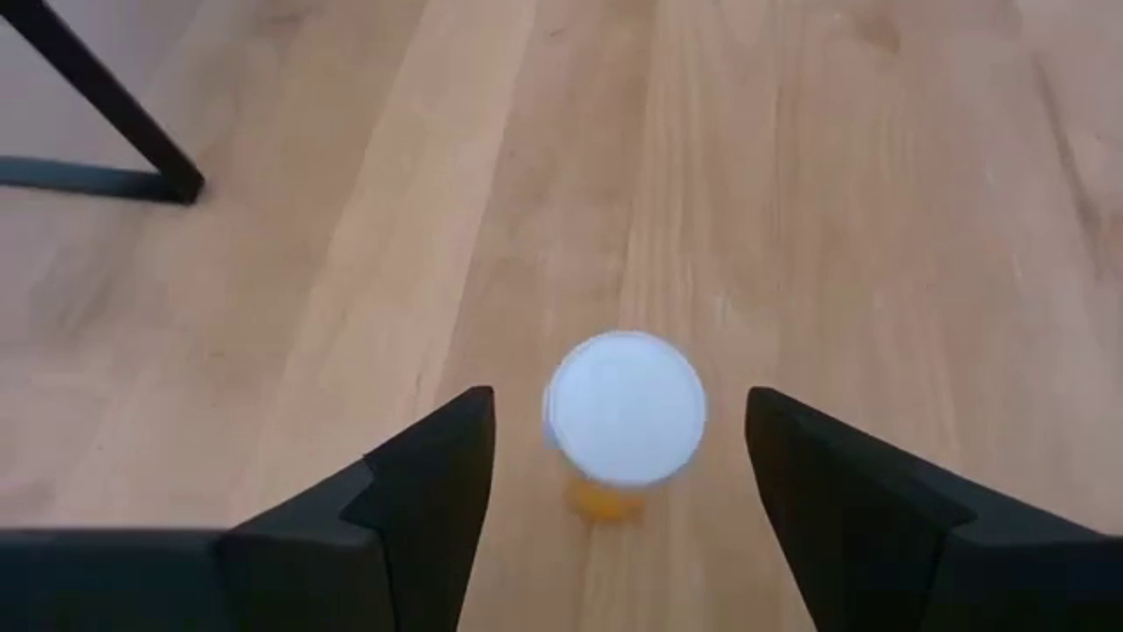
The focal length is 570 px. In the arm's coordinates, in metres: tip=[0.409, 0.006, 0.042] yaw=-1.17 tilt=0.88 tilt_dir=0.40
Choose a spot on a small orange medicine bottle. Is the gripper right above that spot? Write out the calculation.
Small orange medicine bottle: at (625, 409)
Spot straight below the gripper: (618, 421)
Error right in the picture ≈ 0.000 m
Error up in the picture ≈ -0.005 m (measured parallel to the ground, though from here the point appears above the landing spot)
Picture right, in the arm's axes = (cos(yaw), sin(yaw)) = (cos(-1.17), sin(-1.17)) = (0.390, -0.921)
Picture up, in the arm's axes = (-sin(yaw), cos(yaw)) = (0.921, 0.390)
Move = error right × picture right + error up × picture up = 0.000 × (0.390, -0.921) + (-0.005) × (0.921, 0.390) = (-0.005, -0.002) m
Goal = tip + move = (0.409, 0.006) + (-0.005, -0.002) = (0.404, 0.004) m
Distance to move = √((-0.005)² + (-0.002)²) = 0.005 m
Lined up (within 0.02 m)? 0.005 < 0.02, so yes
